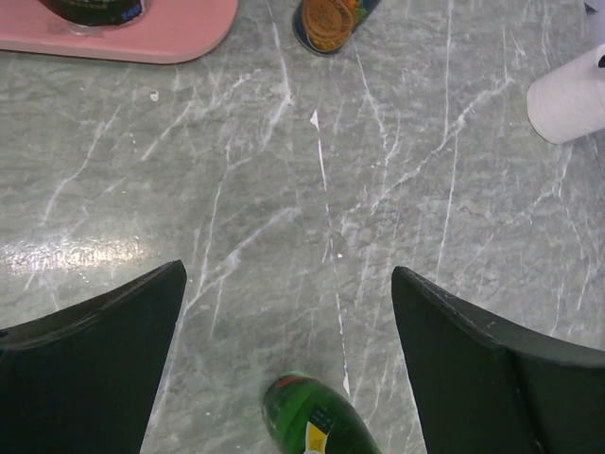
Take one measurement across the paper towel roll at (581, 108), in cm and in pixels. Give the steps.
True size: about 10.7 cm
Endpoints: (559, 68), (593, 131)
Size in the image = sqrt((593 - 559)^2 + (131 - 68)^2) = 72 px
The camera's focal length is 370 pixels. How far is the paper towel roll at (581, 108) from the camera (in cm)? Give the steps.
Distance from the camera = focal length * true size / size in the image = 370 * 10.7 / 72 = 55.0 cm
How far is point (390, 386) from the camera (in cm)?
42.2
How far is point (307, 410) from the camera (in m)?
0.289
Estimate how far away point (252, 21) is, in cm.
42.6
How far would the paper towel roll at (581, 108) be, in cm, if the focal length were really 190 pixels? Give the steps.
Distance from the camera = focal length * true size / size in the image = 190 * 10.7 / 72 = 28.2 cm
